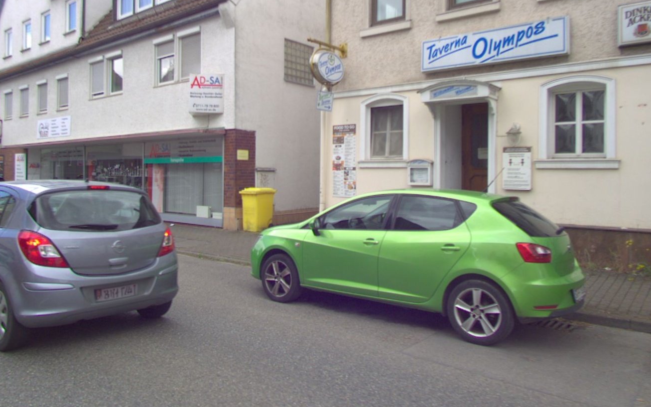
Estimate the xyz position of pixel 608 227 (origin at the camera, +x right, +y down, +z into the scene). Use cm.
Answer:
(415, 33, 775)

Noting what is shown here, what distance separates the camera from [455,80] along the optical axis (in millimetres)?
8588

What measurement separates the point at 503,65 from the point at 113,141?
12785mm

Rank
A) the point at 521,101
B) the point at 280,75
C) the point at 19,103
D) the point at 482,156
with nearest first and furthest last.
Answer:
1. the point at 521,101
2. the point at 482,156
3. the point at 280,75
4. the point at 19,103

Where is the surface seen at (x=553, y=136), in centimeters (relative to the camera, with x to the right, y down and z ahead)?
(370, -108, 840)

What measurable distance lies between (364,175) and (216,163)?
506cm

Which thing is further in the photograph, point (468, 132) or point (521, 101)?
point (468, 132)

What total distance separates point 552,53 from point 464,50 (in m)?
1.38

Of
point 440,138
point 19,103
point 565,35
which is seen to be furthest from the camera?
point 19,103

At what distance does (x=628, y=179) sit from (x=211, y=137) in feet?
32.0

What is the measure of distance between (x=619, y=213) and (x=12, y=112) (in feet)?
77.3

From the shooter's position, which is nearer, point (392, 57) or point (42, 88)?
point (392, 57)

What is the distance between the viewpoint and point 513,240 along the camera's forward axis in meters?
4.67

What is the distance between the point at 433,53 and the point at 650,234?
14.4ft

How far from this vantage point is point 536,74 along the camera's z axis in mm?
8308

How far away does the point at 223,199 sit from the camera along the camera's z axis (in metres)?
13.2

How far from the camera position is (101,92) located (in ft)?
55.9

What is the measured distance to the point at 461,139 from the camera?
10162 mm

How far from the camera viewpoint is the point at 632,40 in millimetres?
7522

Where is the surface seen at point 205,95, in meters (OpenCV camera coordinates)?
(-3.17, -2.74, 12.69)

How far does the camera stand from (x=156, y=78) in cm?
1472

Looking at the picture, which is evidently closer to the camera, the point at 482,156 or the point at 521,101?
the point at 521,101

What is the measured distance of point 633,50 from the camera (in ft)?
24.8
